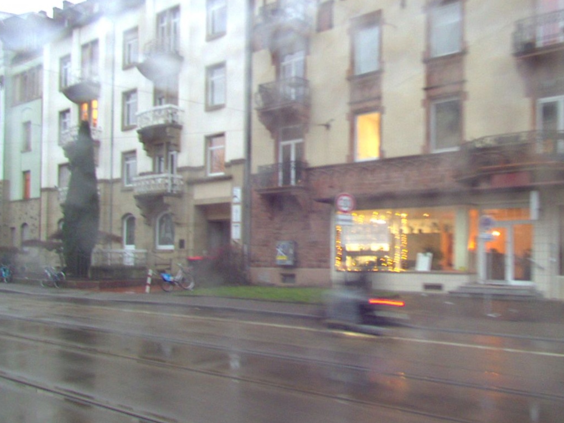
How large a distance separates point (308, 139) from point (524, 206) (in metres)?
9.65

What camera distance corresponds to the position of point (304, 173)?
24.1 metres

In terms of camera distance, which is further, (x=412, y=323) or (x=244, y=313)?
(x=244, y=313)

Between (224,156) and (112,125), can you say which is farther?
(112,125)

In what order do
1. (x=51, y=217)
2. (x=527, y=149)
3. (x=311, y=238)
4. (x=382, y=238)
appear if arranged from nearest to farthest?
1. (x=527, y=149)
2. (x=382, y=238)
3. (x=311, y=238)
4. (x=51, y=217)

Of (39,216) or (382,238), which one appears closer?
(382,238)

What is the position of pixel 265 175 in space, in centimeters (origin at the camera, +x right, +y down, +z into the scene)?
(-71, -161, 2546)

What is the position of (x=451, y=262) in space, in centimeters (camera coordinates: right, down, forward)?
(742, 214, 2359)

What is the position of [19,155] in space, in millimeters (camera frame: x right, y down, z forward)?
(-18950, -3862, 42062)

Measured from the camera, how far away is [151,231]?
3065cm

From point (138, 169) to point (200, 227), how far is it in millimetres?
6319

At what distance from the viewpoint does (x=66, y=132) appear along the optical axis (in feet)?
118

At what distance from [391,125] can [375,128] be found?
410cm

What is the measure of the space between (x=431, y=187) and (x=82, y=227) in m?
15.7

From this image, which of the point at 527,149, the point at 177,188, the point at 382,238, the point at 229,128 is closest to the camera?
the point at 527,149

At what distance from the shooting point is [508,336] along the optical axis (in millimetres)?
11425

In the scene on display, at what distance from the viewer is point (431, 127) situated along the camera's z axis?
20.5 meters

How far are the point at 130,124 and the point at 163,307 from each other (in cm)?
1868

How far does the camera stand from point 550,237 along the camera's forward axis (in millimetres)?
17160

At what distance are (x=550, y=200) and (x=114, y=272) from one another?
21.8m

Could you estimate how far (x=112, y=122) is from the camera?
34453 millimetres

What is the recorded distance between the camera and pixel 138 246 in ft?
105

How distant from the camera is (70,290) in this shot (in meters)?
24.5
